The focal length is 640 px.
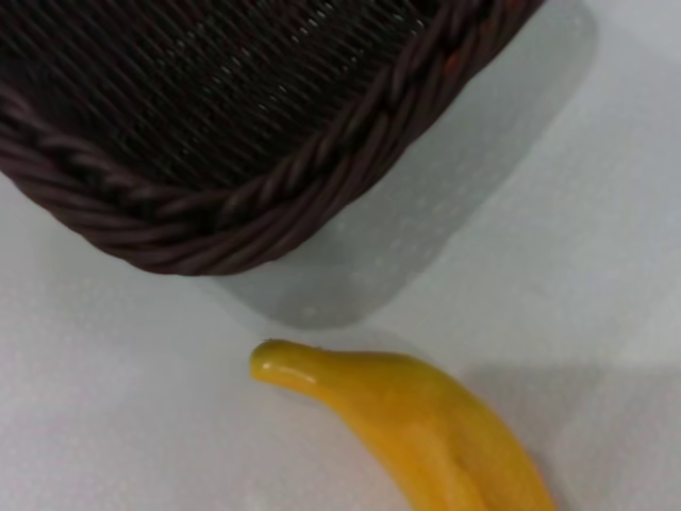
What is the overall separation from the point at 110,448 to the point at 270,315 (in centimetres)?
7.8

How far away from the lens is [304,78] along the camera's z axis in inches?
11.32

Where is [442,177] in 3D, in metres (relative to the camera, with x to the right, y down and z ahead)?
(0.042, -0.036, 0.287)

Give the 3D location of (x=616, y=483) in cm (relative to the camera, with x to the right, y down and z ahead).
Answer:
(10.2, 8.6, 24.6)

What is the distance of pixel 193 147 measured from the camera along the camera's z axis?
0.270m

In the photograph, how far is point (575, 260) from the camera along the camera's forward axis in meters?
0.278

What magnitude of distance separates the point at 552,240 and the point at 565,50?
102mm

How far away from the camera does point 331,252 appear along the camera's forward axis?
27.3cm

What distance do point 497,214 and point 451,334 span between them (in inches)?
2.32

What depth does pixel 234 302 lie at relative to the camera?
0.268 m

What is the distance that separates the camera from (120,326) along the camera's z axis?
0.864 ft

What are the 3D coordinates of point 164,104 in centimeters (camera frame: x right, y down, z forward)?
(-7.8, -6.5, 27.6)

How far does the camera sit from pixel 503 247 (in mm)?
278

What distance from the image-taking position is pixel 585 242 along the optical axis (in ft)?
0.923

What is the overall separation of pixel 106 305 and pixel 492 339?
0.159 meters

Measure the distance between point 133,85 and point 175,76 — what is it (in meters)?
0.018

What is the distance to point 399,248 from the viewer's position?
0.275m

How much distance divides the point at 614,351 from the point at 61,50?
26.6 centimetres
